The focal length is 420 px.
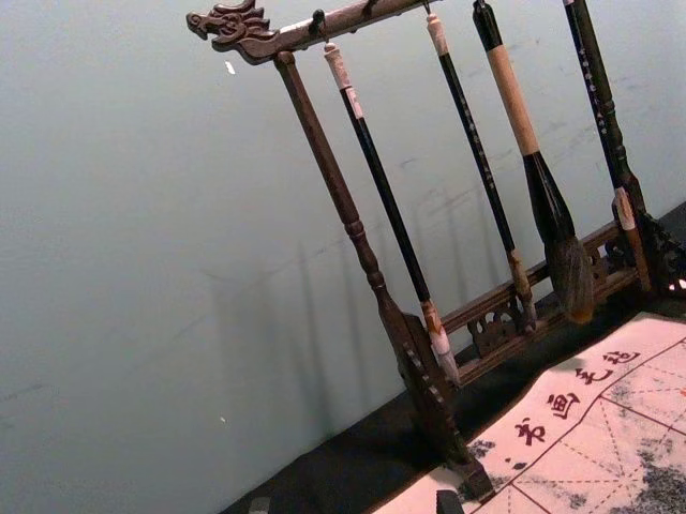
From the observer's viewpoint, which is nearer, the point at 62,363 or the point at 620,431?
the point at 620,431

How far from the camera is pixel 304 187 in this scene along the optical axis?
36.6 centimetres

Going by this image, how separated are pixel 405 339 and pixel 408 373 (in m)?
0.020

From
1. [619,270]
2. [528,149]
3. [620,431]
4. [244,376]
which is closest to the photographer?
[620,431]

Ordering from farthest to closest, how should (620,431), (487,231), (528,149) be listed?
(487,231), (528,149), (620,431)

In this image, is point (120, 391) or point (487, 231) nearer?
point (120, 391)

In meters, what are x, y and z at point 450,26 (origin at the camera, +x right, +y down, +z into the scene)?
(0.104, -0.221, 0.413)

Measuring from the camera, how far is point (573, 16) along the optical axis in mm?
278

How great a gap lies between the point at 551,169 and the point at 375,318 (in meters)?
0.270

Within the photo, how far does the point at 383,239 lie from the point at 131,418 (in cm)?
25.7

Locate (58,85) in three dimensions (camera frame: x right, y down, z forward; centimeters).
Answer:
(-21.2, -12.3, 30.9)

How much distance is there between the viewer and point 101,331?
32.9cm

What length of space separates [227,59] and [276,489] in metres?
0.348

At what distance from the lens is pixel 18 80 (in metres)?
0.301

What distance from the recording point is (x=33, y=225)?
12.36 inches

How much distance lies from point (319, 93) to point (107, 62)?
0.165 meters

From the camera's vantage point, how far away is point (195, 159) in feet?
1.126

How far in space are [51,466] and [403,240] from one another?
32.1 centimetres

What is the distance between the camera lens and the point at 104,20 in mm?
314

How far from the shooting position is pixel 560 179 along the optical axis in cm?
48.1

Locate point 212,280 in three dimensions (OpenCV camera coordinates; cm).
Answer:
(-11.0, 2.5, 35.2)

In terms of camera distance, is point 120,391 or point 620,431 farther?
point 120,391

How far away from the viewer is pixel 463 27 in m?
0.416
